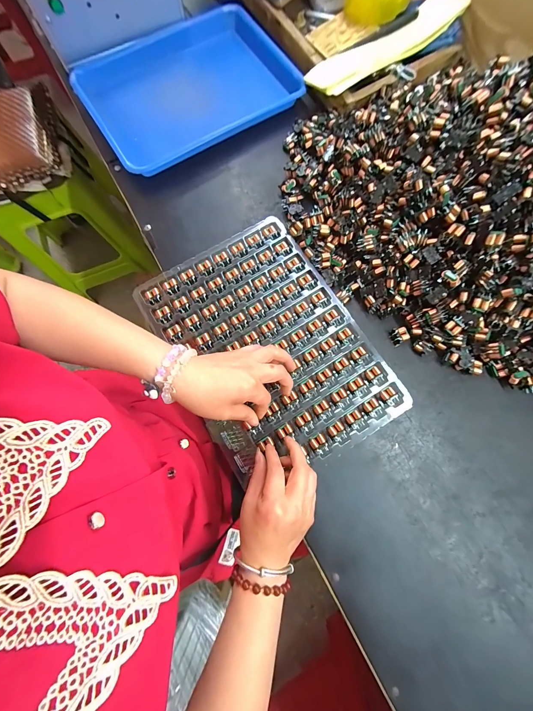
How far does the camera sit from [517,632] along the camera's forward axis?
0.290 meters

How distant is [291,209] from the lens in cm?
41.3

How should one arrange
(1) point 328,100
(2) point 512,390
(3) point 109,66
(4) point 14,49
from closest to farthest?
(2) point 512,390 < (1) point 328,100 < (3) point 109,66 < (4) point 14,49

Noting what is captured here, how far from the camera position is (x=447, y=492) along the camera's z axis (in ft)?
1.072

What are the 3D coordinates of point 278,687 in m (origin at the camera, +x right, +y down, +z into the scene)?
(0.036, 0.981, 0.762)

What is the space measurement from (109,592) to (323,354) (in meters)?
0.304

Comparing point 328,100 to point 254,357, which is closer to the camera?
point 254,357

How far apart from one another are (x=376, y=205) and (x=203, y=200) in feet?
0.857

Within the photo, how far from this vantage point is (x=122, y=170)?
45.1cm

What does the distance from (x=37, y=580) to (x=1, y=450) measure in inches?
3.06

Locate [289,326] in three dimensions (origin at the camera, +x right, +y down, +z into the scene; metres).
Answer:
(0.033, -0.040, 0.368)

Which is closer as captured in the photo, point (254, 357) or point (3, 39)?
point (254, 357)

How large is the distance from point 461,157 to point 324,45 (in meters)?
0.377

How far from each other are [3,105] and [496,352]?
1.301 m

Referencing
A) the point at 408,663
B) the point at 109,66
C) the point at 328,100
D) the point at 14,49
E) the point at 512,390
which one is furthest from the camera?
the point at 14,49

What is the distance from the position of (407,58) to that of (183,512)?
758 millimetres

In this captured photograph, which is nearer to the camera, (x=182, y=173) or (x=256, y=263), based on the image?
(x=256, y=263)

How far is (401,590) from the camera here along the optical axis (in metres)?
0.305

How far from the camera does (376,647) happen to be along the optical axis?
0.291m

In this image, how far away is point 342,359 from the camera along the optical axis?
0.357 m

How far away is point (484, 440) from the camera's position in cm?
34.2

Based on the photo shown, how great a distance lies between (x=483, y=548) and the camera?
1.021ft

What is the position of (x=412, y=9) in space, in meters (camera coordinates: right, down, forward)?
(0.249, -0.588, 0.465)
